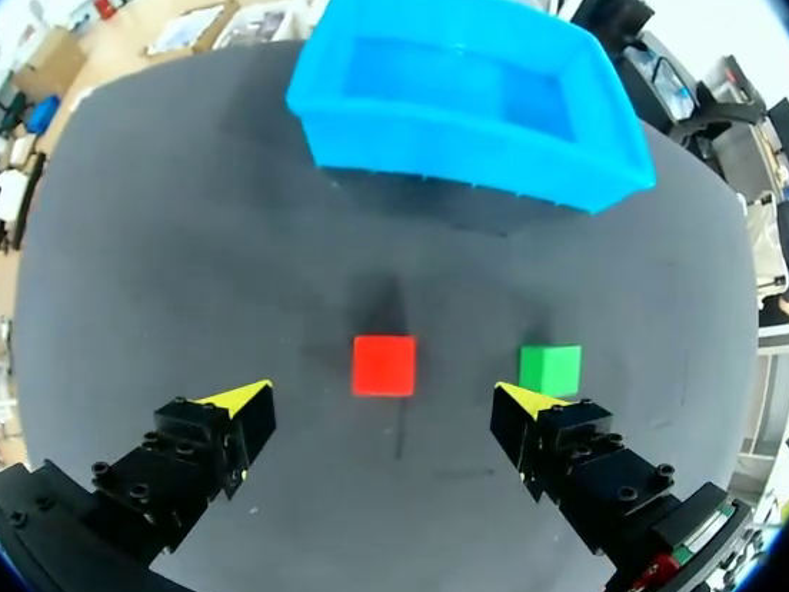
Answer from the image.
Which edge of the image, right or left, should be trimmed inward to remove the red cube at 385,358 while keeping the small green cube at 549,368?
Left

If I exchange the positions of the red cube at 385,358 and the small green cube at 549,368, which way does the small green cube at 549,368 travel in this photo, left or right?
Left

